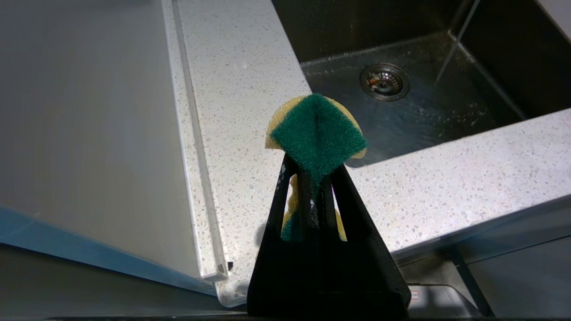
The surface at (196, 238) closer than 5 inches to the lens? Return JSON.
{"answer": false}

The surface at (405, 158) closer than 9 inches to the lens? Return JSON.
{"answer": false}

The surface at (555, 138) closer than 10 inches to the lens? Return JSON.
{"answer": false}

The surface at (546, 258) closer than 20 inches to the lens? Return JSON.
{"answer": false}

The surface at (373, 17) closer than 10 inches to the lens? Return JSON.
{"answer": false}

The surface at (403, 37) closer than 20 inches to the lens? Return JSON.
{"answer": false}

